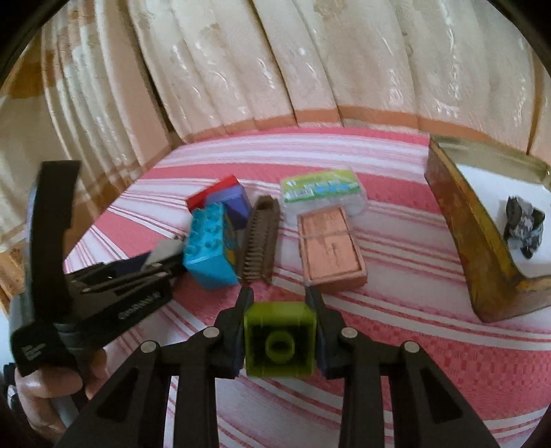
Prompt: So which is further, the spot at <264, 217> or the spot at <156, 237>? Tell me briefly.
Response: the spot at <156, 237>

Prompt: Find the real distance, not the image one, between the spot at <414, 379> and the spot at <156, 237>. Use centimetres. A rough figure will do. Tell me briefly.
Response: 29 centimeters

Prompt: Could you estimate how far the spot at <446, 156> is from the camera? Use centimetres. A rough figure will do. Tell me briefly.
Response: Close to 14 centimeters.

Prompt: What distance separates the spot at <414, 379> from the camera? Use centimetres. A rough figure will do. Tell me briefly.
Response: That's 5 centimeters.

